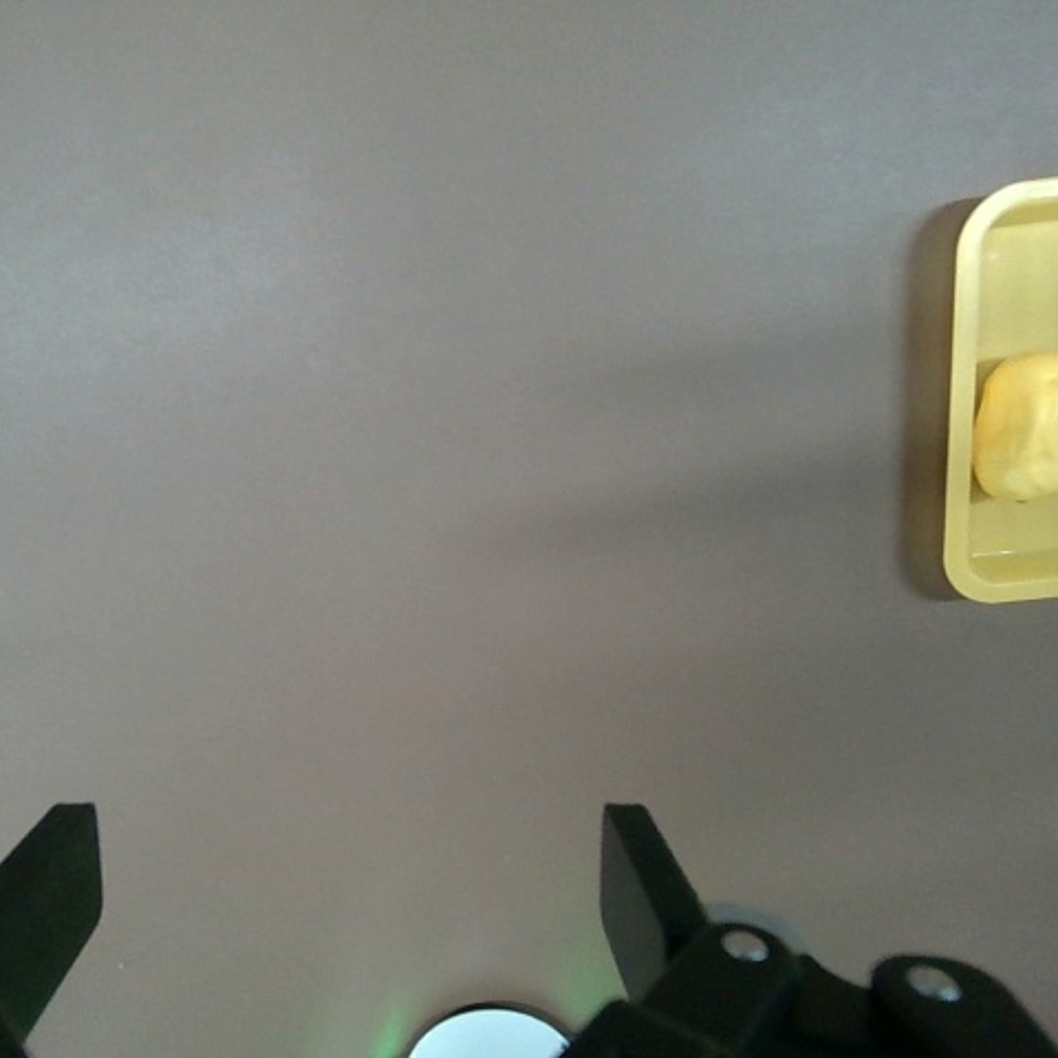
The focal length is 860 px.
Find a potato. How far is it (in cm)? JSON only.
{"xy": [1039, 417], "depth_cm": 51.9}
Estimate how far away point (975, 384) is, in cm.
54.6
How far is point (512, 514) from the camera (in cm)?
57.3
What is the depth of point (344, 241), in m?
0.536
